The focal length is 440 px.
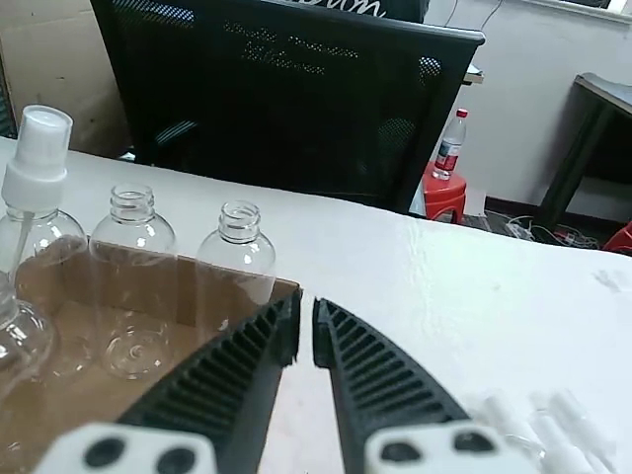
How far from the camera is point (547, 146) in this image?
79.97 inches

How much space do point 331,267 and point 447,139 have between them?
3.605ft

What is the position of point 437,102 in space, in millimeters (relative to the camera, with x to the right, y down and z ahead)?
(138, -163, 537)

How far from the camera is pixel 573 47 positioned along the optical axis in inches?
71.67

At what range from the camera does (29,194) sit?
18.7cm

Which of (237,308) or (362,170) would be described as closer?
(237,308)

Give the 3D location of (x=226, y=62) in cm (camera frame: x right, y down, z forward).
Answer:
(-11.1, -20.1, 51.4)

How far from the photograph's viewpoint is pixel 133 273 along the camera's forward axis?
223 mm

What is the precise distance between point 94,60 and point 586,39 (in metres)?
1.823

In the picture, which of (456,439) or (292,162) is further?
(292,162)

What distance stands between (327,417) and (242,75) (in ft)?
1.354

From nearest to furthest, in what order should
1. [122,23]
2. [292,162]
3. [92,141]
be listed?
[122,23], [292,162], [92,141]

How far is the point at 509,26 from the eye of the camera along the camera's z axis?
1.800 metres

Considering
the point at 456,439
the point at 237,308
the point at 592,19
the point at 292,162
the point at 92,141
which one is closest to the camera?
the point at 456,439

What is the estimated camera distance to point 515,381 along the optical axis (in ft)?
0.971

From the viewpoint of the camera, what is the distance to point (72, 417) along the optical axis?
0.220 metres

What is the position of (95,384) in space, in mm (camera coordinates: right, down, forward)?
(-122, 79, 238)

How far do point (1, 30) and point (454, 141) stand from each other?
3.818 feet

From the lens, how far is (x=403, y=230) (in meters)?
0.434

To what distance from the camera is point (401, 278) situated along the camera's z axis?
14.56 inches

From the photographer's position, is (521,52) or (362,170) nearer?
(362,170)

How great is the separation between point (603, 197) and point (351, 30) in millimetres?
2070

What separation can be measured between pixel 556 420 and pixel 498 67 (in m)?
1.900
